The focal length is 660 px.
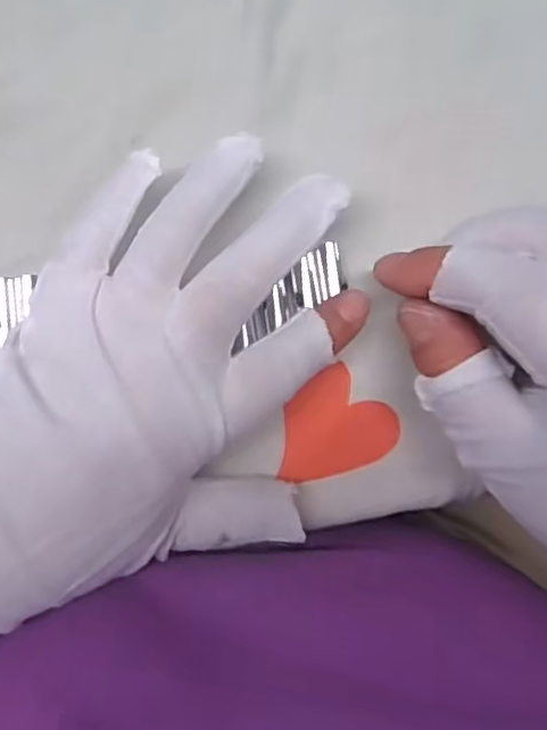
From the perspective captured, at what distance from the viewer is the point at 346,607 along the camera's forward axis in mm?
228

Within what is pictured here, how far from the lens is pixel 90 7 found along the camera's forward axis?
23.3 cm

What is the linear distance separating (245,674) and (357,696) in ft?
0.107

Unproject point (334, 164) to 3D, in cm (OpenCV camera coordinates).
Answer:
(2.2, -7.4, 23.9)

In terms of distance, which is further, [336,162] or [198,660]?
[336,162]

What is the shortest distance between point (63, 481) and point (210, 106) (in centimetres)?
14.0

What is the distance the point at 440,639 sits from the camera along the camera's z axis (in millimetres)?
222

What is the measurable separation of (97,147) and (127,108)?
0.019m

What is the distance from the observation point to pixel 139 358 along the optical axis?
0.635 ft

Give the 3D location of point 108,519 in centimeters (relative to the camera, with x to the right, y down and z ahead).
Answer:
(-4.8, 4.3, 19.3)

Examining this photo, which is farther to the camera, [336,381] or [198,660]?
[336,381]

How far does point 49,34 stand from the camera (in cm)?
23.1

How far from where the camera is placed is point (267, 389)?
0.209 metres

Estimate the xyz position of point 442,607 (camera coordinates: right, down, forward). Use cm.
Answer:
(5.1, 7.4, 22.9)

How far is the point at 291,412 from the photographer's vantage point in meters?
0.244

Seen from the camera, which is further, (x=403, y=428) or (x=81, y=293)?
(x=403, y=428)

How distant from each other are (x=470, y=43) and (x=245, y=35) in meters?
0.081

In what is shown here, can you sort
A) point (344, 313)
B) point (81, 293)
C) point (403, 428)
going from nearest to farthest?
point (81, 293), point (344, 313), point (403, 428)

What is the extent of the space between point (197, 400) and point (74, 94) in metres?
0.127

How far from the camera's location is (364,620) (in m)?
0.226

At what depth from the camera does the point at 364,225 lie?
241 millimetres

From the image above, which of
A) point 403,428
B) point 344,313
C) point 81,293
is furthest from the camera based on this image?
point 403,428
